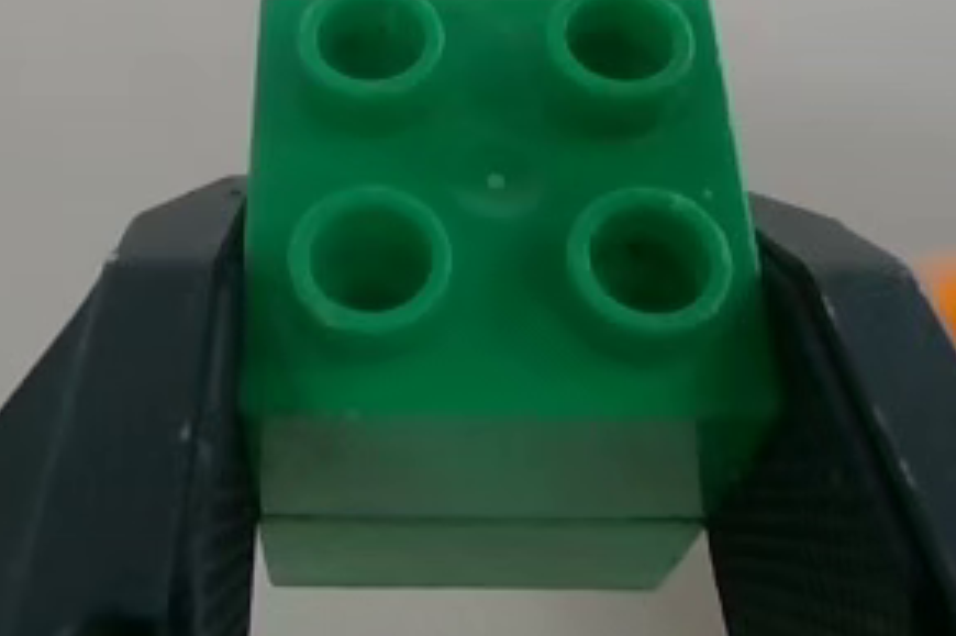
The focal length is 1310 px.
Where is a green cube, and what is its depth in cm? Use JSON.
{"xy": [496, 255], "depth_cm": 8.0}
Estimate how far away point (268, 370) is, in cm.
7.7
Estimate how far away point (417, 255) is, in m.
0.079
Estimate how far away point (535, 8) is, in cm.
9.0
